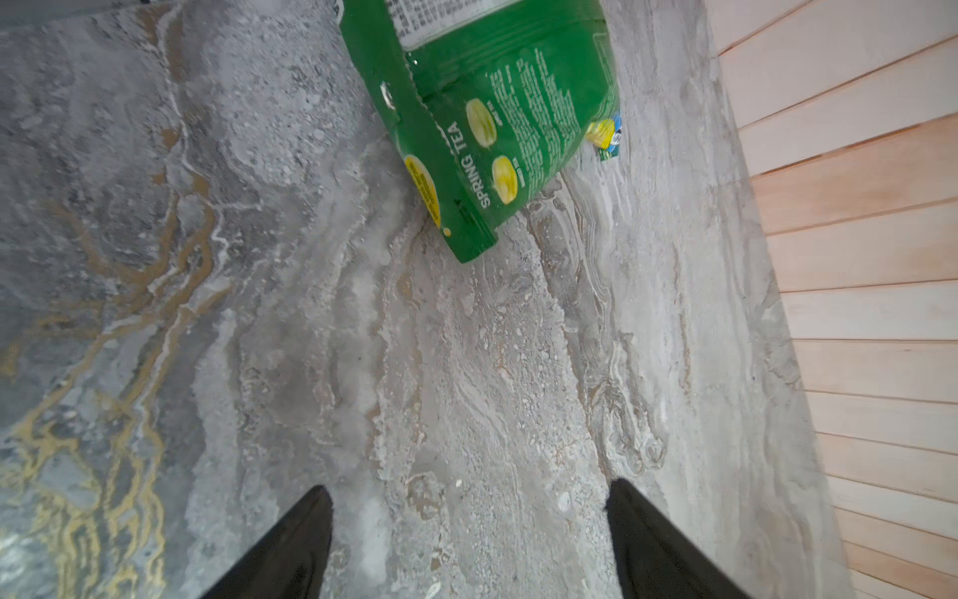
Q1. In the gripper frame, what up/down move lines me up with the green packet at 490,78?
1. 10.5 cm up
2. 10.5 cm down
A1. 1.

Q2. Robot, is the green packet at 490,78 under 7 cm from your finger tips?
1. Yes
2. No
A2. 2.

